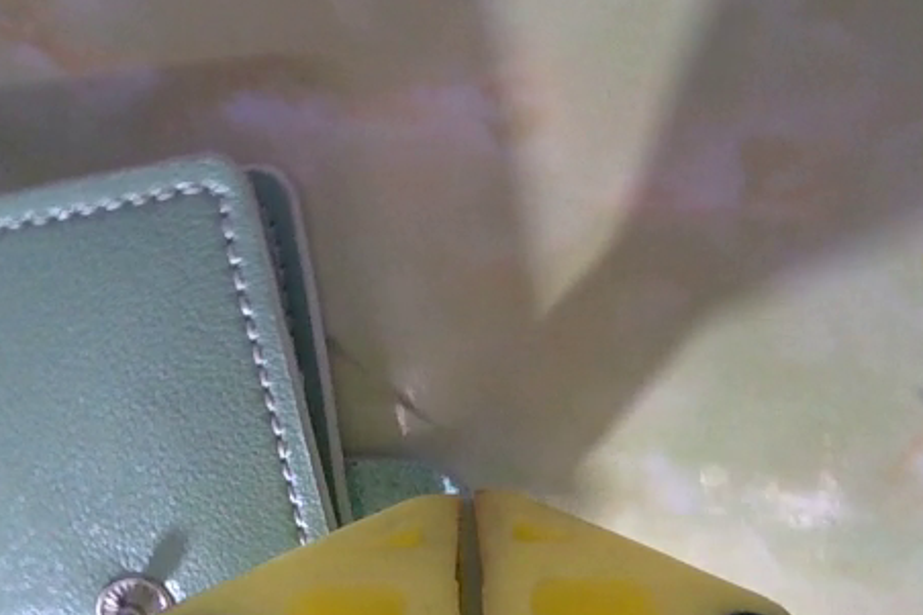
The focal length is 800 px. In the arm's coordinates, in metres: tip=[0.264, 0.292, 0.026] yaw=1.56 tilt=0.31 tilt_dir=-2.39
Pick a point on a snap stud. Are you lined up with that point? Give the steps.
Snap stud: pixel (125, 609)
Spot straight below the gripper: (489, 474)
Gap right in the image ≈ -0.046 m
Gap up in the image ≈ -0.014 m
Image right, in the arm's axes = (cos(yaw), sin(yaw)) = (cos(1.56), sin(1.56)) = (0.011, 1.000)
Image up, in the arm's axes = (-sin(yaw), cos(yaw)) = (-1.000, 0.011)
Move = gap right × image right + gap up × image up = -0.046 × (0.011, 1.000) + (-0.014) × (-1.000, 0.011) = (0.013, -0.046) m
Target = tip + move = (0.264, 0.292) + (0.013, -0.046) = (0.277, 0.246) m
Distance to move = √(0.013² + (-0.046)²) = 0.048 m
Lined up (within 0.02 m)? 0.048 ≥ 0.02, so no
